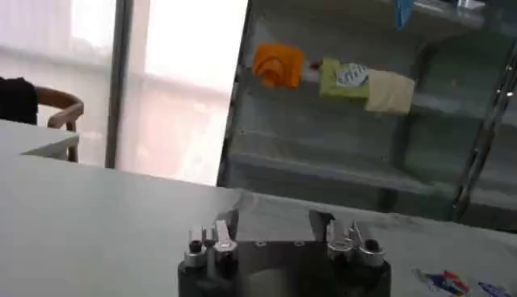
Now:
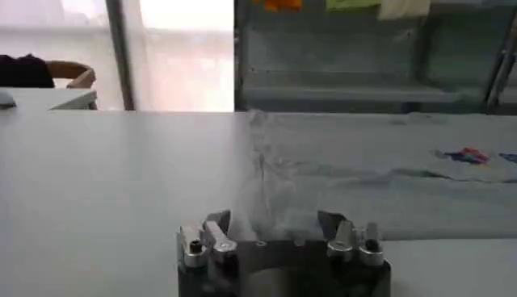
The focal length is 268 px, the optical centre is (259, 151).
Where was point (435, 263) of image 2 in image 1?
out of view
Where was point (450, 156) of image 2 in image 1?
[431, 279]
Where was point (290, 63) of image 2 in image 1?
[279, 131]
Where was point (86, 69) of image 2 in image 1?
[76, 102]
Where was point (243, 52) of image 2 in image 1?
[236, 115]
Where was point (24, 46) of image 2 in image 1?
[20, 71]
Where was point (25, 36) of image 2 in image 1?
[23, 61]
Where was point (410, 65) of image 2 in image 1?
[390, 152]
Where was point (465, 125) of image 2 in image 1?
[444, 236]
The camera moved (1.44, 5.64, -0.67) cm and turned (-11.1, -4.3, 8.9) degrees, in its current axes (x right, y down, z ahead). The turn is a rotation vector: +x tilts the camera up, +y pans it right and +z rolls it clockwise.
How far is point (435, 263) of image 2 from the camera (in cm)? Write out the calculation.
In image 1: out of view, so can't triangulate
Depth by eye ≈ 19.5 cm
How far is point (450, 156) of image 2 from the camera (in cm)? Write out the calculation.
In image 1: (431, 279)
Lens distortion: small
With the camera's turn undone = (431, 279) rotated by (11.1, 4.3, -8.9) degrees = (463, 197)
Parallax in y = 197 - 156 = 41 px
Pixels from centre = 197 - 151 = 46 px
Depth = (focal length × move down - pixels from centre × move ahead) / parallax = (268 × 5.64 - 46 × (-0.67)) / 41 = (1511.52 - (-30.82)) / 41 = 1542.34 / 41 = 37.6 cm
